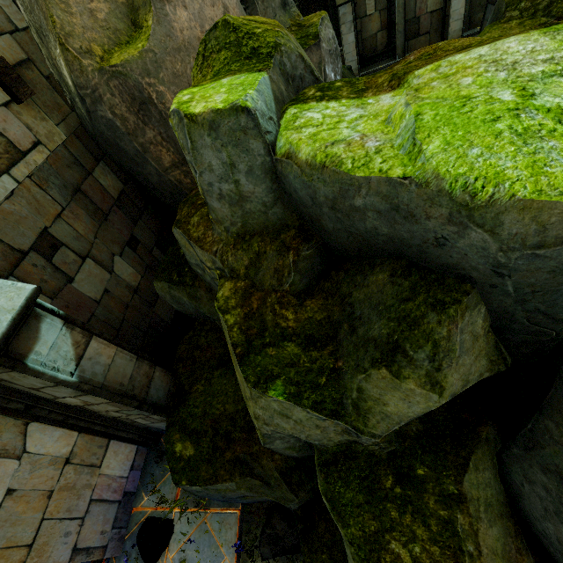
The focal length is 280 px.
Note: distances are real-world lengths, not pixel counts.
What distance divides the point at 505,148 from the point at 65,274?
552 centimetres

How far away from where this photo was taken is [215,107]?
2293mm

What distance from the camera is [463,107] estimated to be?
1627 millimetres

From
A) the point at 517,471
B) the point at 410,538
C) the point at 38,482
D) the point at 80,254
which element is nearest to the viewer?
the point at 410,538

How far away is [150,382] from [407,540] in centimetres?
354

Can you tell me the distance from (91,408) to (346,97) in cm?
495

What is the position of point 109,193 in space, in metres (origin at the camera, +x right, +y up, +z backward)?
(-3.46, 1.78, -5.66)

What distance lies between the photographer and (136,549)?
14.6ft

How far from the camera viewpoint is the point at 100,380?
347 cm

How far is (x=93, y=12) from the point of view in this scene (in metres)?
3.44

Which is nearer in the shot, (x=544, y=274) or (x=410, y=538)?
(x=544, y=274)

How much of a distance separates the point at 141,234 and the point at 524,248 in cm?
661

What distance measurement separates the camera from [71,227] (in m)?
4.74

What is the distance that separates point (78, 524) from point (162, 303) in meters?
3.87

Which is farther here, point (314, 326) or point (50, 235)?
point (50, 235)

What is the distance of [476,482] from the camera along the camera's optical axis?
215 cm

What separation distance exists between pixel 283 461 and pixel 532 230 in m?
3.53

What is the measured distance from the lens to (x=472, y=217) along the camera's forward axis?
4.67 feet

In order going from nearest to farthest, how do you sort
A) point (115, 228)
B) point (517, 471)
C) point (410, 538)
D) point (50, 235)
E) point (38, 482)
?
1. point (410, 538)
2. point (517, 471)
3. point (38, 482)
4. point (50, 235)
5. point (115, 228)

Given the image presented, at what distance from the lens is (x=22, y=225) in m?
4.02

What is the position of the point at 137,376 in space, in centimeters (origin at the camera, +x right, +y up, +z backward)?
(-202, -134, -395)

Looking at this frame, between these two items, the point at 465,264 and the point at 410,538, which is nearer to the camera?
the point at 465,264

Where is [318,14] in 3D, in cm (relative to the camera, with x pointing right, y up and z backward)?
(69, 505, -533)
